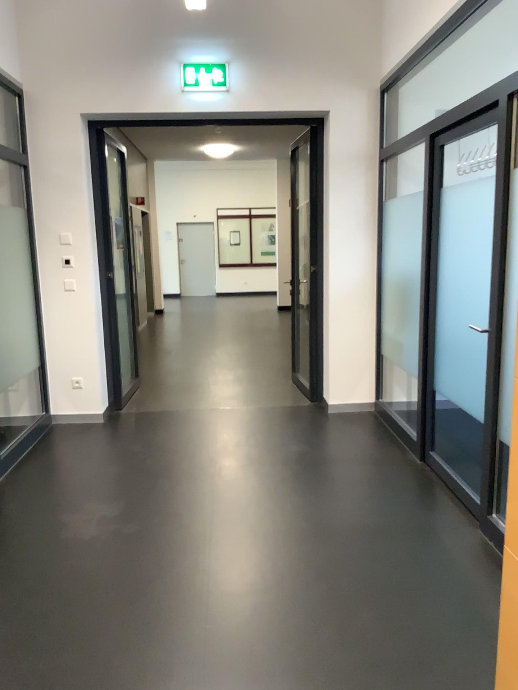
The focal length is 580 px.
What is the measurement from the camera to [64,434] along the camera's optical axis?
449 centimetres

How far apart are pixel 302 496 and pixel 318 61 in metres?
3.18

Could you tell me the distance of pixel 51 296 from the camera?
463 cm

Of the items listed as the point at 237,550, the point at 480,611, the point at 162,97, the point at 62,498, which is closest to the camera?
the point at 480,611

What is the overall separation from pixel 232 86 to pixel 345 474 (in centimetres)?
302

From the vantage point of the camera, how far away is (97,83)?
14.3 ft

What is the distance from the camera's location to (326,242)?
4684mm

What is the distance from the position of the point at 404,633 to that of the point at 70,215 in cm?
374

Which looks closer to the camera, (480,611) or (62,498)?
(480,611)

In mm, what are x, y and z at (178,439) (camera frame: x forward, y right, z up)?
(4293, -608, -716)

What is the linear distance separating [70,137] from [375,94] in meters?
2.39

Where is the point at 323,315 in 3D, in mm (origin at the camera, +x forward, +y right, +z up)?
(4680, 515, 223)

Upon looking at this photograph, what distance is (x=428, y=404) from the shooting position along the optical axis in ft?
12.1

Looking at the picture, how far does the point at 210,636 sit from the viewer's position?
85.4 inches

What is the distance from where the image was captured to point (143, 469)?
12.4 feet

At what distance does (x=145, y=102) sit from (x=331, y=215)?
1.68 metres

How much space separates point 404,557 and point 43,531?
1.82m

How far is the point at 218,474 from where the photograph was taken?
366cm

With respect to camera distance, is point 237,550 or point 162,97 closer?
point 237,550

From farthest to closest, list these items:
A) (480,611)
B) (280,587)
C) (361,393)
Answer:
(361,393) → (280,587) → (480,611)

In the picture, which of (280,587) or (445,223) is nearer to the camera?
(280,587)

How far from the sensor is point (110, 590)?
2463 mm

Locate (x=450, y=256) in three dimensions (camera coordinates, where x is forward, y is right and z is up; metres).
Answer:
(3.50, 1.15, 0.53)
